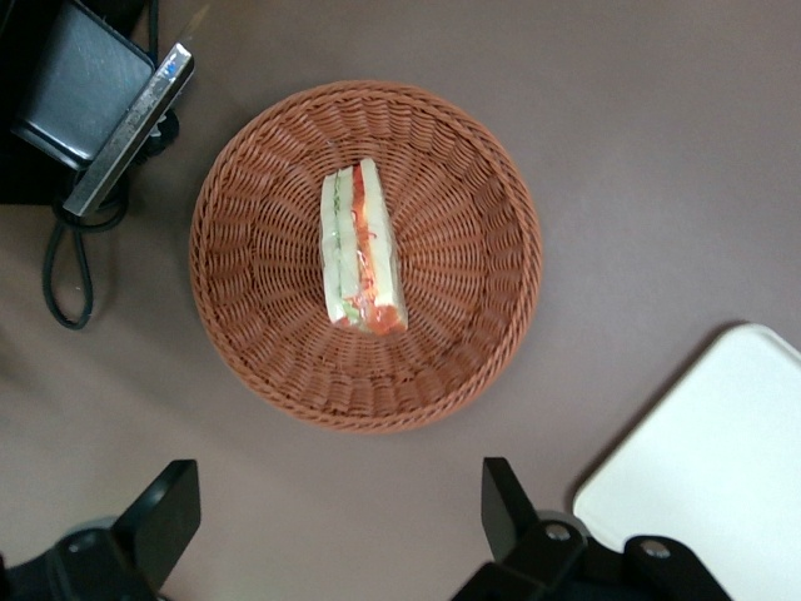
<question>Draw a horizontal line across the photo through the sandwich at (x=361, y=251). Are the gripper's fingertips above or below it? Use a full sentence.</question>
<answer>In the photo, the gripper's fingertips are below the sandwich at (x=361, y=251).</answer>
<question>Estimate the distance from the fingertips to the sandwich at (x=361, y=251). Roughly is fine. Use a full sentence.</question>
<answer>The sandwich at (x=361, y=251) lies roughly 0.21 metres from the fingertips.</answer>
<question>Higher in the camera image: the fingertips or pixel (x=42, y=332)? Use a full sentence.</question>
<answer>In the camera image, pixel (x=42, y=332) appears higher than the fingertips.</answer>
